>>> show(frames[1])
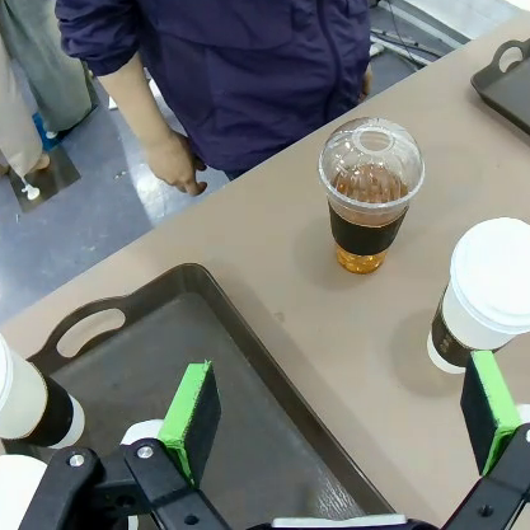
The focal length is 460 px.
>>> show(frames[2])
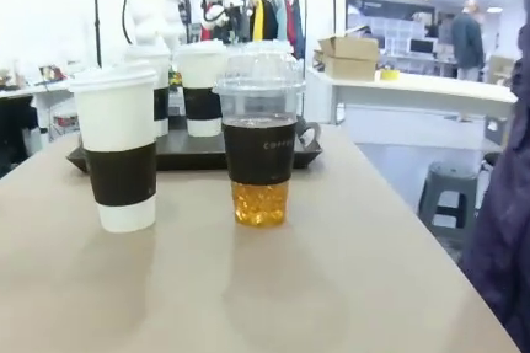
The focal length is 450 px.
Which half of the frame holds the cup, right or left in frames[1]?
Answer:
right
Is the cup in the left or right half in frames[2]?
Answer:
left
